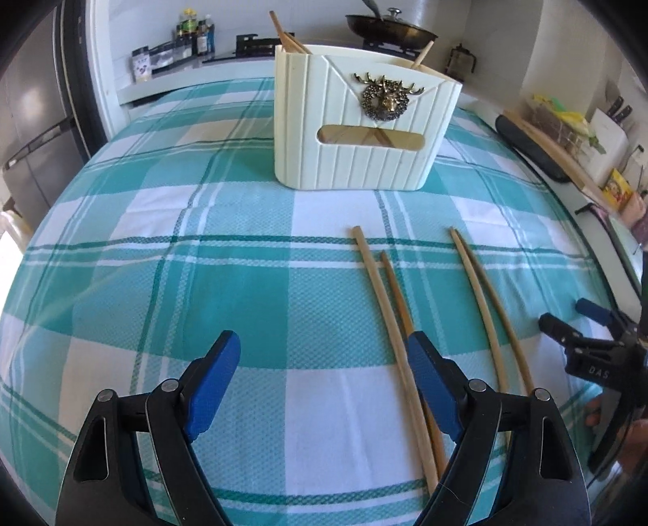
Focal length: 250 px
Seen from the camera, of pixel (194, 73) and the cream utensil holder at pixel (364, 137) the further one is pixel (194, 73).
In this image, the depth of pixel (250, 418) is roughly 113 mm.
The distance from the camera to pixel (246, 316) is 148 mm.
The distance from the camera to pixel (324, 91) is 146 mm.
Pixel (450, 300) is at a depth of 168 mm.
